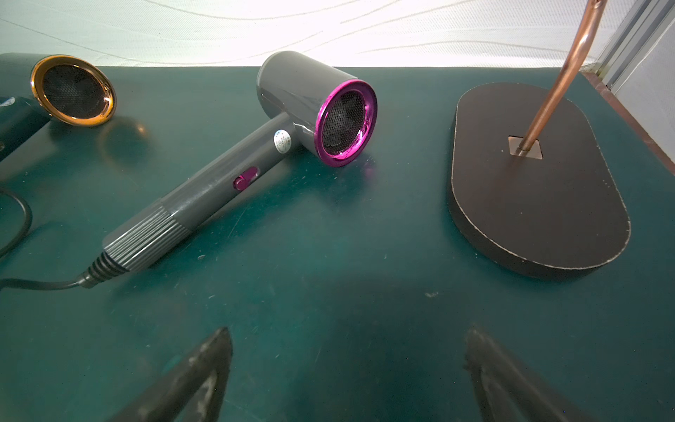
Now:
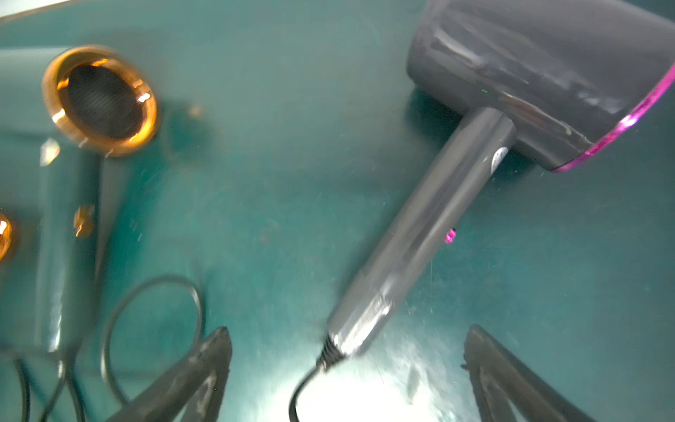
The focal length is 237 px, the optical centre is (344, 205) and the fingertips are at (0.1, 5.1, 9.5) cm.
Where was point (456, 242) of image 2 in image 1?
[261, 211]
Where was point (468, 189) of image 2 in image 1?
[259, 155]
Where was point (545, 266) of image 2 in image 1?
[317, 234]
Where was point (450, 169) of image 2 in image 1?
[251, 139]
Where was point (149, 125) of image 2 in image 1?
[97, 118]
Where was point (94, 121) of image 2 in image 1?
[57, 99]
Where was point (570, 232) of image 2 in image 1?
[342, 215]
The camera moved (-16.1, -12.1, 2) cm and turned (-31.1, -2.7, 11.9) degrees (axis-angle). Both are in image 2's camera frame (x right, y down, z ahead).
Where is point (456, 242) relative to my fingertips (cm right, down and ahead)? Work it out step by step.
In image 1: (261, 211)
Lens distortion: small
Corrected for the turn = (261, 211) rotated by (31.1, 2.7, -11.9) degrees = (253, 92)
Disparity in x = 253 - 456 = -203 px
Pixels from centre = 253 - 344 = -91 px
Depth = (focal length * move right - pixels from centre * move ahead) / disparity = (237 * (-16.1) - (-91) * 2) / (-203) = (-3815.7 - (-182)) / (-203) = -3633.7 / (-203) = 17.9 cm
Right of the camera ≈ 8.4 cm
Down from the camera ≈ 2.6 cm
From the fingertips = (right, down, depth) - fingertips = (8.4, 2.6, 17.9) - (0.1, 5.1, 9.5) = (8.3, -2.5, 8.4) cm
Between the fingers? no
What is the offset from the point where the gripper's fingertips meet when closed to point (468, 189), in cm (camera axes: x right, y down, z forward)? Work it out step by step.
In image 1: (259, 155)
Lens distortion: small
Corrected for the turn = (259, 155) rotated by (31.1, 2.7, -11.9) degrees = (222, 15)
Disparity in x = 222 - 468 = -246 px
Pixels from centre = 222 - 344 = -122 px
Depth = (focal length * move right - pixels from centre * move ahead) / disparity = (237 * (-16.1) - (-122) * 2) / (-246) = (-3815.7 - (-244)) / (-246) = -3571.7 / (-246) = 14.5 cm
Right of the camera = (x - centre x) * depth / focal length = (468 - 344) * 14.5 / 237 = 7.6 cm
Down from the camera = (y - centre y) * depth / focal length = (189 - 205) * 14.5 / 237 = -1.0 cm
From the fingertips = (right, down, depth) - fingertips = (7.6, -1.0, 14.5) - (0.1, 5.1, 9.5) = (7.5, -6.1, 5.0) cm
Between the fingers? no
